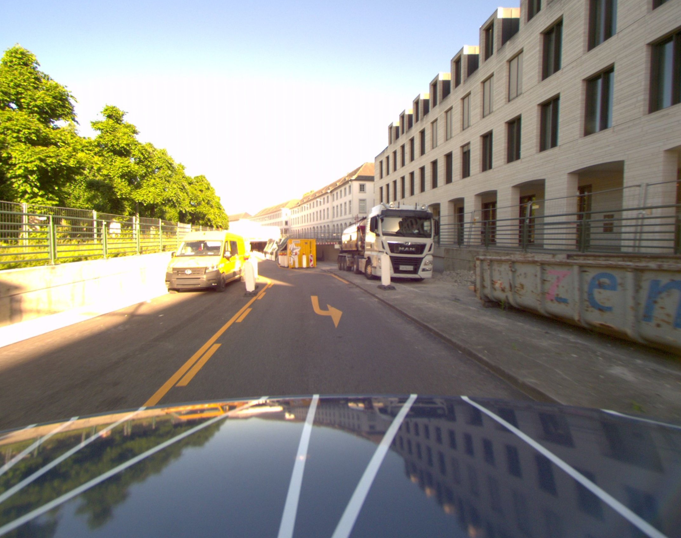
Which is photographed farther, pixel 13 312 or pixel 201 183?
pixel 201 183

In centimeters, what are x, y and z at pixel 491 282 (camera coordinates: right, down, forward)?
(345, 29, 704)

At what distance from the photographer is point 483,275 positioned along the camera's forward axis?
7.38 meters

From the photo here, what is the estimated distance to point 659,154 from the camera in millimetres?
11104

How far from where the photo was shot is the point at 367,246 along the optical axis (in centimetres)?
1414

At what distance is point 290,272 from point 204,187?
1004 inches

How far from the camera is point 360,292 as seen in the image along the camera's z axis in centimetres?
1102

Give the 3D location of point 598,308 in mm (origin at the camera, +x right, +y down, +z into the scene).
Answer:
(3674, 552, 4535)

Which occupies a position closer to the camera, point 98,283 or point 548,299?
point 548,299

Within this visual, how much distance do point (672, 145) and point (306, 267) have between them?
20920mm

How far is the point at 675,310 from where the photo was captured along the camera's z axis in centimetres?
371

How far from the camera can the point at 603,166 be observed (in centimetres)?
1314

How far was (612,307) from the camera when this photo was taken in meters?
4.40

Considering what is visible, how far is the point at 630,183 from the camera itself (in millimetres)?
12041

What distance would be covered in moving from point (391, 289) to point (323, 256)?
148 ft

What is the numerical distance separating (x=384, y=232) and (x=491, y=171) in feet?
40.0

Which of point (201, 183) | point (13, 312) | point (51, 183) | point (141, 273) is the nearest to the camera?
point (13, 312)

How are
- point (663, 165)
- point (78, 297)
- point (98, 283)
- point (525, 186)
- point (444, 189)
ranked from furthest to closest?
1. point (444, 189)
2. point (525, 186)
3. point (663, 165)
4. point (98, 283)
5. point (78, 297)

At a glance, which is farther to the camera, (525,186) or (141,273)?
(525,186)

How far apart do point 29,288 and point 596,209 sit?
76.1 ft

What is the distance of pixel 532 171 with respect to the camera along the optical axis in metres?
16.6

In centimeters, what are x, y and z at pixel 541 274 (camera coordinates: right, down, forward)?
(360, 7, 558)

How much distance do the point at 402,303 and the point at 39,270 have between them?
948 centimetres
